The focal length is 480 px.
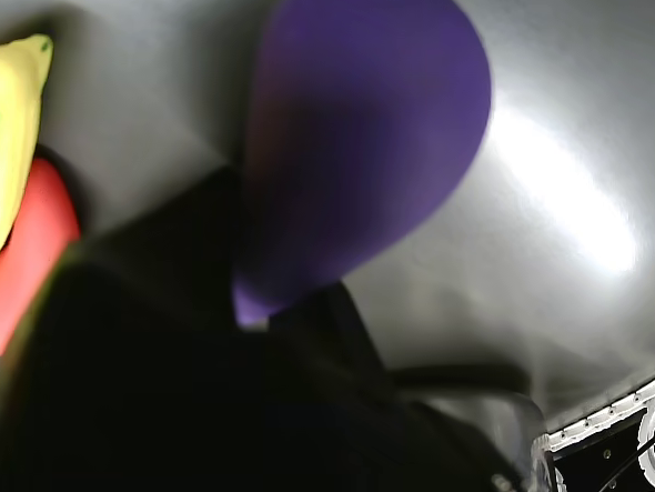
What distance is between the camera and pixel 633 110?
11.6 centimetres

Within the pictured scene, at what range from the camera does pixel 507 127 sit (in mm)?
121

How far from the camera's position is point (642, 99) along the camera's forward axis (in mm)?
113

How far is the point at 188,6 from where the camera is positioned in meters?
0.10

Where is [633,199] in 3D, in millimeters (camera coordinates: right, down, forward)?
(112, -17, 144)

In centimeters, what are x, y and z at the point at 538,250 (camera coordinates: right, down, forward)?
(7.6, 0.2, 16.0)

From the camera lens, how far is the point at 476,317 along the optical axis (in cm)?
18.8

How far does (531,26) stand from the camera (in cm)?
9.9

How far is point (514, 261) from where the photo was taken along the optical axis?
0.16m

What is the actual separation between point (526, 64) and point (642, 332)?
0.20 metres

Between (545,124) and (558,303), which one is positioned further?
(558,303)

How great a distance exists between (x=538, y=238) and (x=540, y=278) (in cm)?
2.4

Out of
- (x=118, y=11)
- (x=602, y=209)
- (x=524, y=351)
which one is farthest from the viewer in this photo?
(x=524, y=351)

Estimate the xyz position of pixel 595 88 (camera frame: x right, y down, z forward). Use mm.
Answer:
(76, -45, 111)

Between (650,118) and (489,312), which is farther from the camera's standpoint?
(489,312)

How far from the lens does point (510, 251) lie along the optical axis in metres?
0.16

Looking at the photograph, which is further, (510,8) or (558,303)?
(558,303)

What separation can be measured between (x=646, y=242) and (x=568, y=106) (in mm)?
89

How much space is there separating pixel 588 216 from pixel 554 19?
78 millimetres

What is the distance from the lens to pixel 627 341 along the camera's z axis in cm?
22.6

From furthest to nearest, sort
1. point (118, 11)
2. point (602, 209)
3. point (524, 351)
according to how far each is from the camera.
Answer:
point (524, 351) → point (602, 209) → point (118, 11)

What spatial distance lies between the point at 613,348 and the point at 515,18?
0.694 ft

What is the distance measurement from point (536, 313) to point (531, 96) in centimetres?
11.0
